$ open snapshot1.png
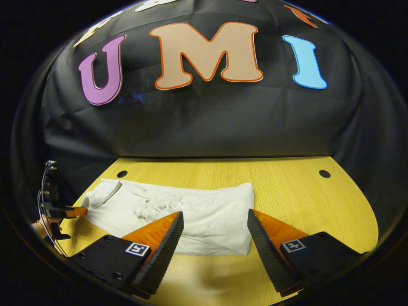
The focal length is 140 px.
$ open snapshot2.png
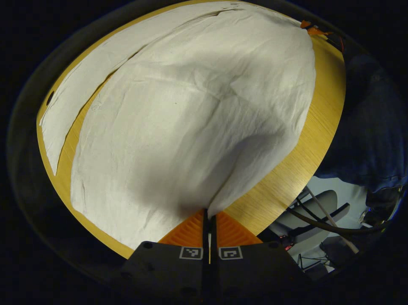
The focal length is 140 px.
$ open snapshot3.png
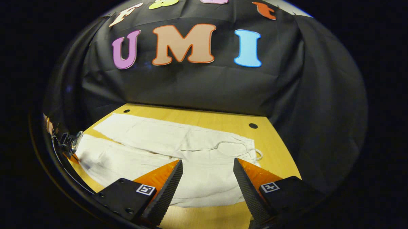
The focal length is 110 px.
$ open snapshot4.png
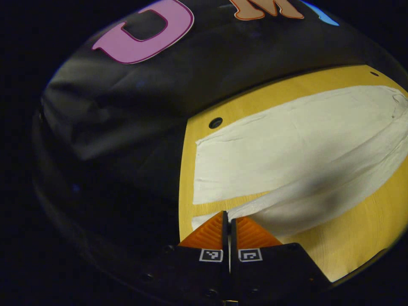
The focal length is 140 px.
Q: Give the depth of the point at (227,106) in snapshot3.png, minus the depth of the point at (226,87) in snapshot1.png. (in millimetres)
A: 218
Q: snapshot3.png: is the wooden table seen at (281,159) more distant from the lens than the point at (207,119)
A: no
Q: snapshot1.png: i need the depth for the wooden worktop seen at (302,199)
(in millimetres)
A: 315
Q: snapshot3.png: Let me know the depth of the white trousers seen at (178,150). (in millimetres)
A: 349
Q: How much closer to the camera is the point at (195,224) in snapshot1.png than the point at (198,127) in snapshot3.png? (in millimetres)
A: 219
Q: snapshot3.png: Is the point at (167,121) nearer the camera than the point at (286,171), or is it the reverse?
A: point at (286,171)
